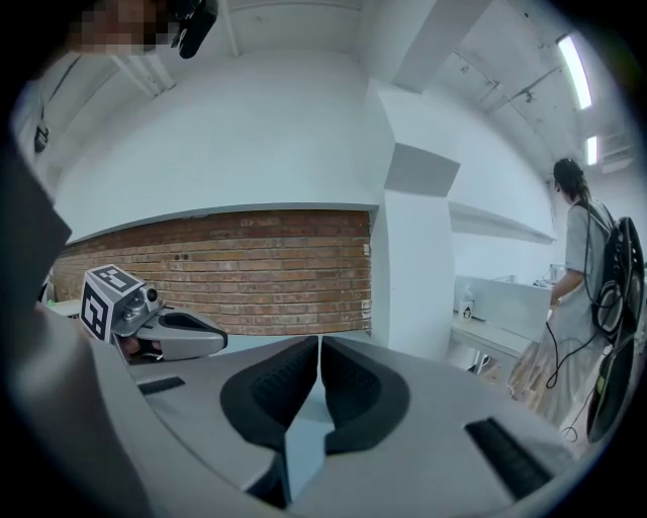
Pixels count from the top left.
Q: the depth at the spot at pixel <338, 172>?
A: 66.2 cm
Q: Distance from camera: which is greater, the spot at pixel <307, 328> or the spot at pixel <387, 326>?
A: the spot at pixel <307, 328>
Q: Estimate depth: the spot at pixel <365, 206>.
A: 70.9 cm
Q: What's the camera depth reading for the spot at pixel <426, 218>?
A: 64.6 cm
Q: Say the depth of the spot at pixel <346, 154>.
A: 66.7 cm
